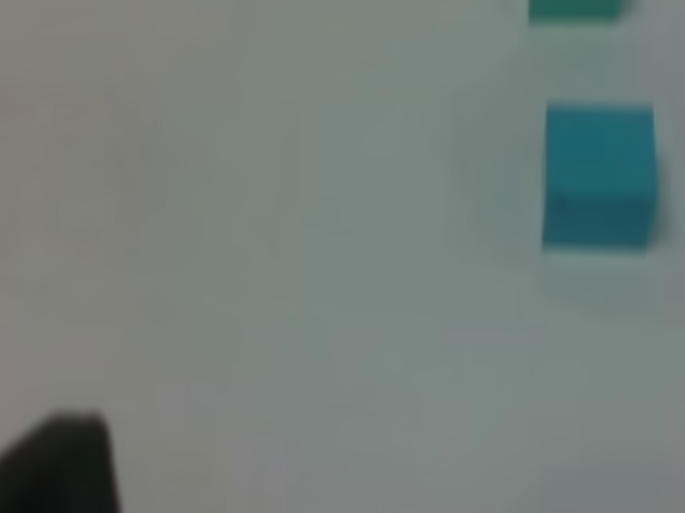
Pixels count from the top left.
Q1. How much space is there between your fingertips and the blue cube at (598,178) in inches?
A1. Estimated at 10.4 inches.

